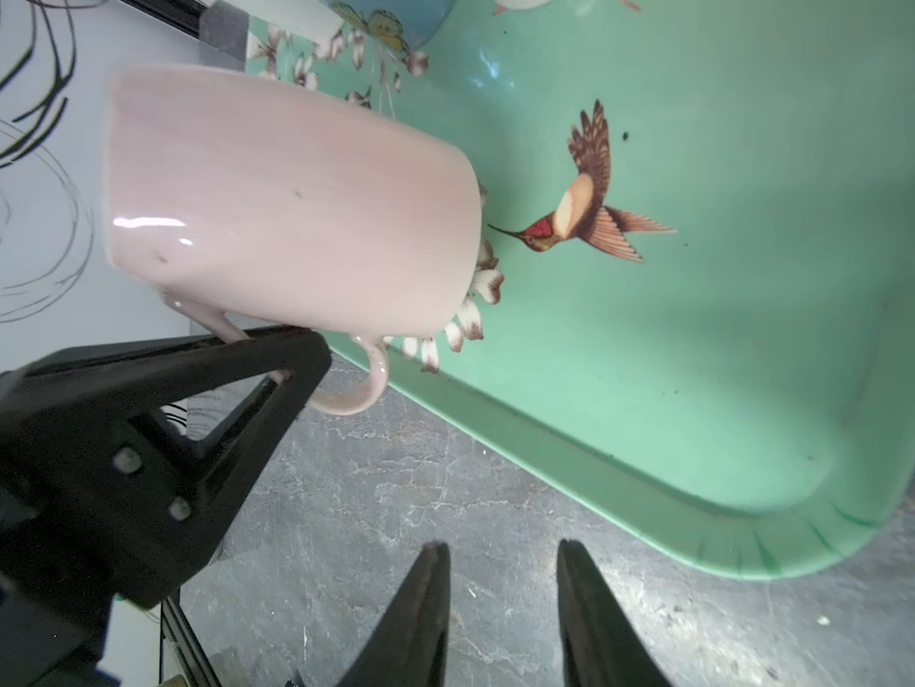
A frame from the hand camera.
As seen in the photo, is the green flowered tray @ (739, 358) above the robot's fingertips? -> Yes.
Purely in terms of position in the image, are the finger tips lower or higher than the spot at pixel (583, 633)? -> Higher.
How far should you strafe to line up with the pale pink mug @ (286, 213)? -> 6.4 cm to the left.
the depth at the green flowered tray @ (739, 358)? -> Roughly 12.7 cm.
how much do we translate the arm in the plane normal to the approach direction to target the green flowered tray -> 7.7 cm to the right; 2.7 cm up.
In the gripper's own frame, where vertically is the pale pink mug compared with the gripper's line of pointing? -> 6.9 cm up.
